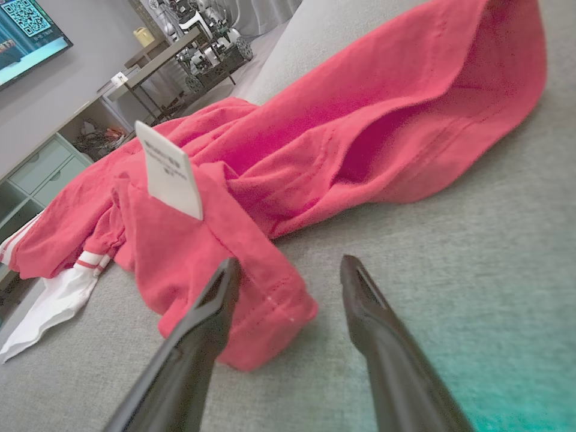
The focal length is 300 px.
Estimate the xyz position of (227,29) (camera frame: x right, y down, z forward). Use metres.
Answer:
(-0.536, -1.651, 2.741)

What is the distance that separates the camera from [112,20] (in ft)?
9.247

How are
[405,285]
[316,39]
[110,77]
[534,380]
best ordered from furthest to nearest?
[110,77] > [316,39] > [405,285] > [534,380]

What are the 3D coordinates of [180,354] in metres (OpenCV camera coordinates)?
(-0.026, 0.033, 0.068)

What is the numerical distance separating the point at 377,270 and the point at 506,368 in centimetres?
4.7

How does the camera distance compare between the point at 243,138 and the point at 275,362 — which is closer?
the point at 275,362

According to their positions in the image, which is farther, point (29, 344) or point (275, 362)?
point (29, 344)

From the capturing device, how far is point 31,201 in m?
1.727

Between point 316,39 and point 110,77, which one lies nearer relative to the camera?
point 316,39

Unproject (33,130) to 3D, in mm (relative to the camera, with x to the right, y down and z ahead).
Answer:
(-1756, -593, 2033)

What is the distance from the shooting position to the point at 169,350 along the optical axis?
6.8cm

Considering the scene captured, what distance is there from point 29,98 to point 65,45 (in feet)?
1.899

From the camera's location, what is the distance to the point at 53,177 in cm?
183.6

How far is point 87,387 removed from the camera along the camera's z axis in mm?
155

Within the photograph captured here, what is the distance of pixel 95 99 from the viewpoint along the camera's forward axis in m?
2.157

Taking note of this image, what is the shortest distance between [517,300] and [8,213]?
2.404m

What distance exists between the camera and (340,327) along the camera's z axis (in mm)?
101

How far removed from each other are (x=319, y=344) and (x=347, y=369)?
0.043 feet

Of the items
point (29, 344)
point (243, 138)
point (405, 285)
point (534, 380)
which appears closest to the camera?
point (534, 380)

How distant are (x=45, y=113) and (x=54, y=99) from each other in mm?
148

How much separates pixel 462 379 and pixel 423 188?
7.1 cm

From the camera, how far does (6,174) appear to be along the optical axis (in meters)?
1.637

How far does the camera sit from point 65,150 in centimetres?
192.6
